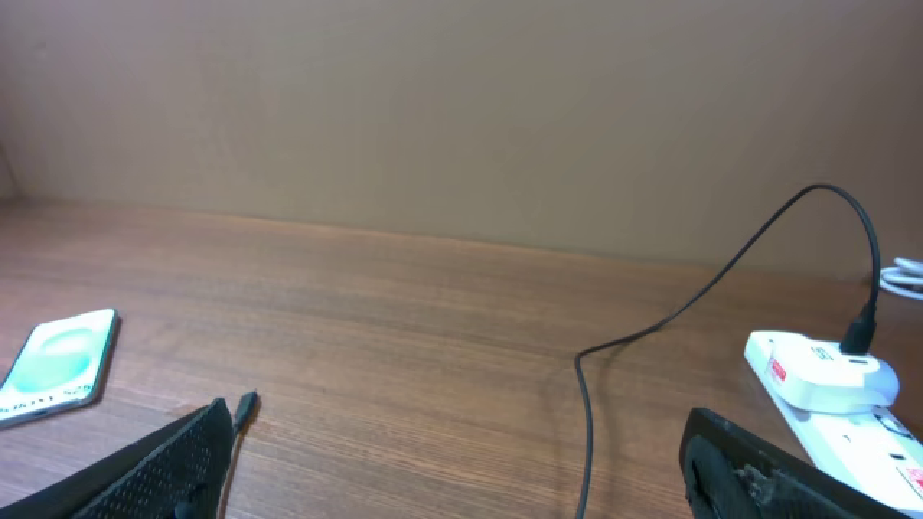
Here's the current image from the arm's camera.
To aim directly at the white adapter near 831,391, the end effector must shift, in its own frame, down.
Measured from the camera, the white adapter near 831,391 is 0.305 metres away.
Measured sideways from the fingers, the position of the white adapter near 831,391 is 0.246 metres right.
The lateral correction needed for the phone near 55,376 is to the left.
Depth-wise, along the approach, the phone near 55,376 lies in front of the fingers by 0.232 metres.
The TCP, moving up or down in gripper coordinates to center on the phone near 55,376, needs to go 0.176 metres down.
